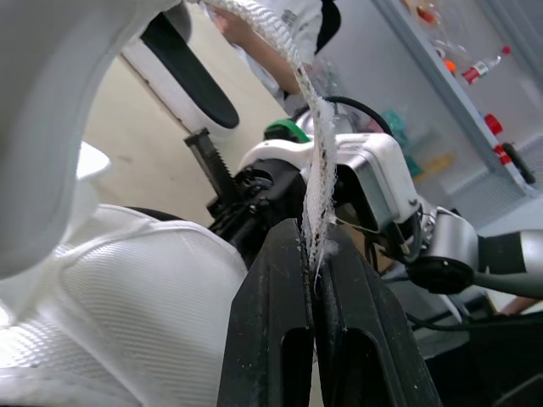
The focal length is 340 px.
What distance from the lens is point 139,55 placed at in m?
0.295

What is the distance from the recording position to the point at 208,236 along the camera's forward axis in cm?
15.0

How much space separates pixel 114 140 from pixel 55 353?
0.606 feet

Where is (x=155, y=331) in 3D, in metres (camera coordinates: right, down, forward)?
(-0.032, 0.035, 0.092)

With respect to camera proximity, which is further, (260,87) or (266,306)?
(260,87)

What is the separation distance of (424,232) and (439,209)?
0.040m

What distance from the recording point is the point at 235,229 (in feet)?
0.576

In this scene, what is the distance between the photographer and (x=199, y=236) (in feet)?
0.475

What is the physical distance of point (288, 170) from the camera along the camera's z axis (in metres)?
0.194

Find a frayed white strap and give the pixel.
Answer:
[321,153]

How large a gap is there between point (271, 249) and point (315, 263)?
1.0cm

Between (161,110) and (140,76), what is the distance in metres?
0.039

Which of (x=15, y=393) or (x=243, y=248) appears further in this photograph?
(x=243, y=248)

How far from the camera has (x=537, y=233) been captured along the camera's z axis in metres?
0.317

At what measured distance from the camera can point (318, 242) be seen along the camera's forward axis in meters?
0.076

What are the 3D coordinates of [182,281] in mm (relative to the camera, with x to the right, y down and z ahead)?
(-30, 27, 115)

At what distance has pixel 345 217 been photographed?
0.191m

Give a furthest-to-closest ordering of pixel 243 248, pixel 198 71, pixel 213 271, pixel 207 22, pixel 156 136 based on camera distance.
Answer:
pixel 207 22
pixel 198 71
pixel 156 136
pixel 243 248
pixel 213 271
